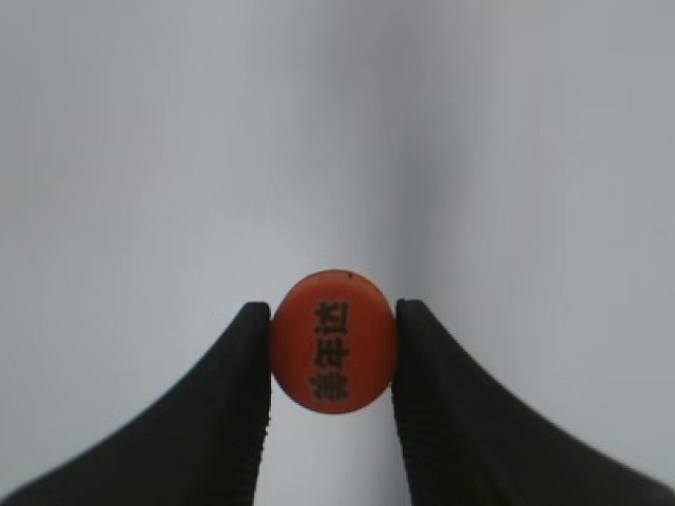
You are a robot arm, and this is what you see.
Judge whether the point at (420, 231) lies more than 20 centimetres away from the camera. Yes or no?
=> yes
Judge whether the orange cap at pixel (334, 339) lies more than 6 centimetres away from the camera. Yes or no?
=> yes
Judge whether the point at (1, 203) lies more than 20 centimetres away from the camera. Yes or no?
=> yes
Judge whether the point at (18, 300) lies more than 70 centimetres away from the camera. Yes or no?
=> no
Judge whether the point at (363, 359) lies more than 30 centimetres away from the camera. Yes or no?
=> no
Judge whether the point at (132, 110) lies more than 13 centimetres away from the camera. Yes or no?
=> yes
